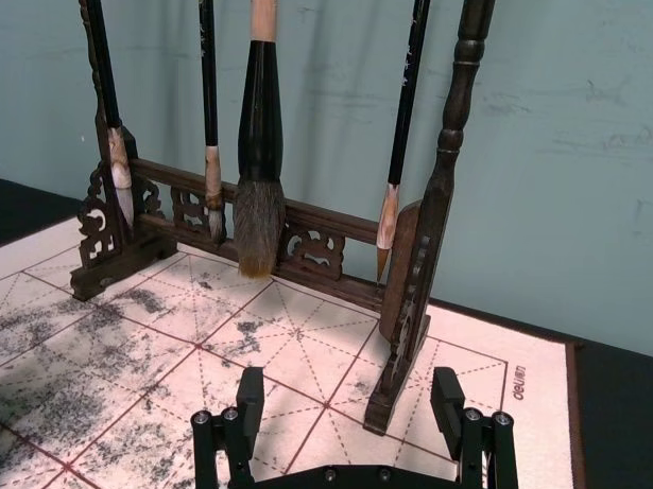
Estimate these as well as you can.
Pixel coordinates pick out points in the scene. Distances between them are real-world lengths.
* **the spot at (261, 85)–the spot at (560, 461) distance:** 26 cm.
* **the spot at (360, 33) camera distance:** 32 cm.
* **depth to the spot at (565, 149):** 30 cm.
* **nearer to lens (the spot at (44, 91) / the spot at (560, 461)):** The spot at (560, 461).
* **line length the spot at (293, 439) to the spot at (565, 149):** 27 cm.
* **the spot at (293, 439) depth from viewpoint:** 23 cm.
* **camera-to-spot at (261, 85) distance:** 22 cm.
